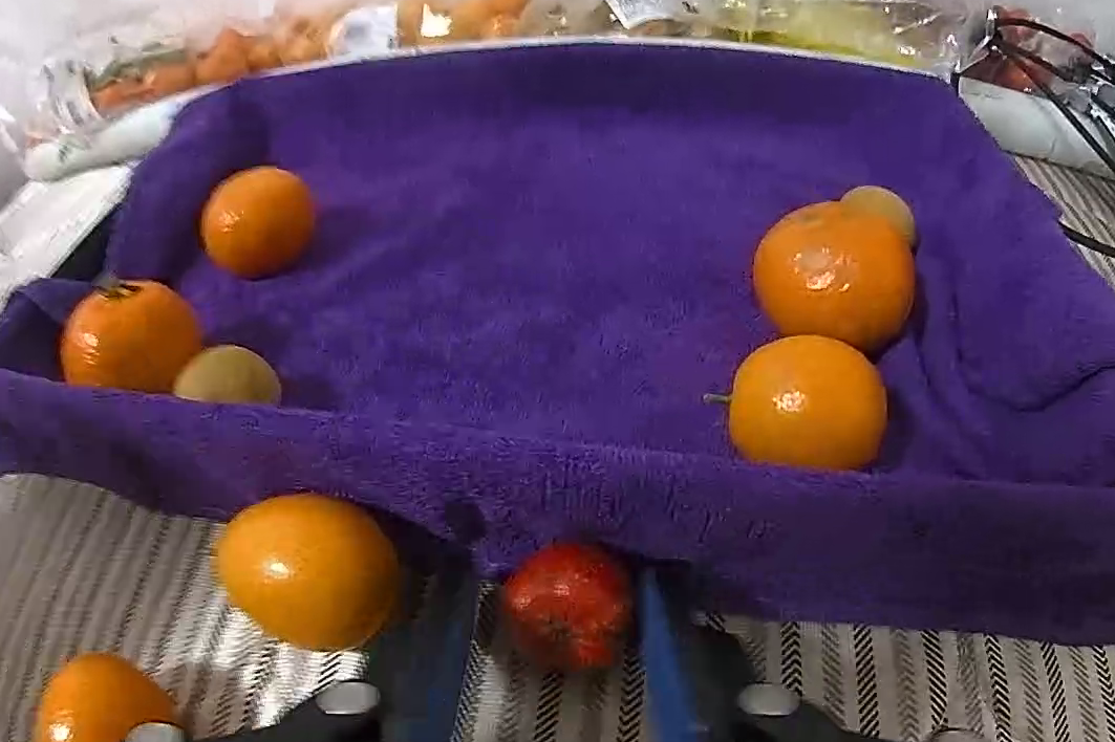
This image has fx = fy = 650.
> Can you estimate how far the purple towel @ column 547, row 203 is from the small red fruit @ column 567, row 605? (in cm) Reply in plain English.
15.1 centimeters
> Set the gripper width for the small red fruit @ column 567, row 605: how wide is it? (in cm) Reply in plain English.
I'd put it at 2.3 centimeters.
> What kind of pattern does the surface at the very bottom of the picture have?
Stripes, some with a zigzag weave
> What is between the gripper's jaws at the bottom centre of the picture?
It is a round red fruit.
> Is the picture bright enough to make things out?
Yes, it is well lit, with shiny highlights on several of the objects.
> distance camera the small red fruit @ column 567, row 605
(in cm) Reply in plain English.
Close to 10.8 centimeters.
